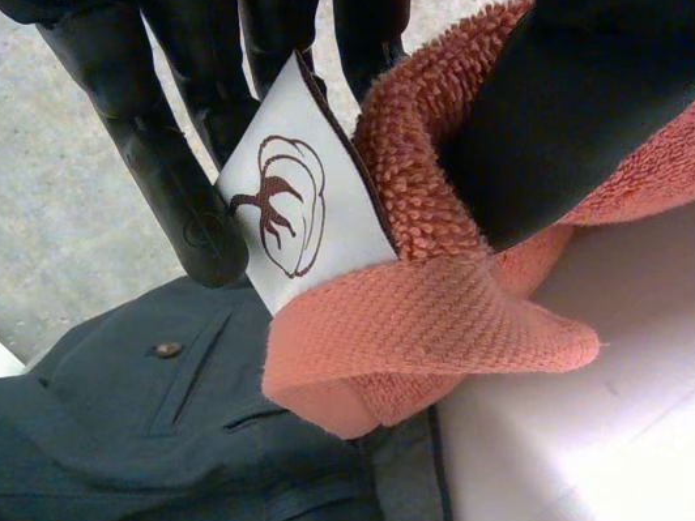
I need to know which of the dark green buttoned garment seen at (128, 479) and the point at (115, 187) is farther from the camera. The point at (115, 187) sits farther back.
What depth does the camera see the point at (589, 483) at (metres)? I'd say 0.184 m.
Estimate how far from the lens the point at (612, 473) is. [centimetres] Depth: 18.3 cm.
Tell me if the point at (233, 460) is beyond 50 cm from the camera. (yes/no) No
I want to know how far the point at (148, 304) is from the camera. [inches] Roughly 13.9 in.
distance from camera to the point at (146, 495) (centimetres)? That's 22.1 cm.
